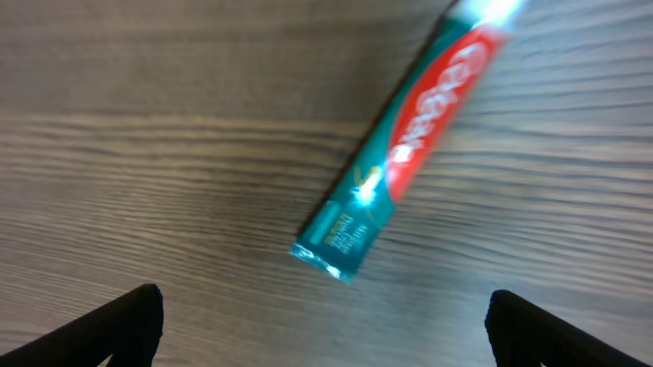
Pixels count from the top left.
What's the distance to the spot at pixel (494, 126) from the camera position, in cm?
13.3 centimeters
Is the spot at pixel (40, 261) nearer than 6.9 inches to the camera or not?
no
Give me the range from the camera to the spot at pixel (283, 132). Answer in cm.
15.6 centimeters
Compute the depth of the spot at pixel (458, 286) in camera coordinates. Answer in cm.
15.7 centimeters
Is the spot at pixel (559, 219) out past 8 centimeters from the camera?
yes
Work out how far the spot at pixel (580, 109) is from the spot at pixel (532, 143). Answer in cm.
2.0 centimeters
